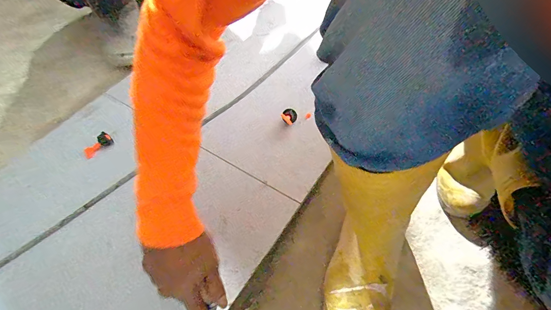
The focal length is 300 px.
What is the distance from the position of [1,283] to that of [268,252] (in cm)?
45.4

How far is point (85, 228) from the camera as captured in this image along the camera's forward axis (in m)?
0.570

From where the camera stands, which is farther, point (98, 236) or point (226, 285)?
point (98, 236)

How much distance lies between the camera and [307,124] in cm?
69.6

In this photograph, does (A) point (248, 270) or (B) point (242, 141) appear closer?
(A) point (248, 270)

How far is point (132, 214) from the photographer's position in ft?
1.854

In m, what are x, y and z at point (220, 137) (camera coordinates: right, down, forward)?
(-0.123, -0.038, 0.673)

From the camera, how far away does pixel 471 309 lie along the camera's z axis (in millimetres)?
484

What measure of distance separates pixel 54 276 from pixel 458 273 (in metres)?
0.690

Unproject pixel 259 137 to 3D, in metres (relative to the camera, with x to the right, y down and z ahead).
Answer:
(-0.036, -0.040, 0.683)

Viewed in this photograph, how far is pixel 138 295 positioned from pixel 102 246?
12.1 cm

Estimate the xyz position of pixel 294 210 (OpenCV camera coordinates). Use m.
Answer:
(0.035, 0.105, 0.575)

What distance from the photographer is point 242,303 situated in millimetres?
497

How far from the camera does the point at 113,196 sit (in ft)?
1.965

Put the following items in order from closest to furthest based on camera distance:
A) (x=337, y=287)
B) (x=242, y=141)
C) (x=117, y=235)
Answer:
(x=337, y=287), (x=117, y=235), (x=242, y=141)

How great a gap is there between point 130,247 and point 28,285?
6.74 inches

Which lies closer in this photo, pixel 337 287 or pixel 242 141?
pixel 337 287

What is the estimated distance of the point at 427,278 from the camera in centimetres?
51.8

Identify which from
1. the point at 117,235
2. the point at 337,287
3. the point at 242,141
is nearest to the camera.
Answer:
the point at 337,287

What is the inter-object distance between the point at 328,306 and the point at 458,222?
28.4 centimetres

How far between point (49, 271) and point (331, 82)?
57.8 centimetres

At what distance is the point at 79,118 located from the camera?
742mm

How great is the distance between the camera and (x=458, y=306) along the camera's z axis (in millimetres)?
488
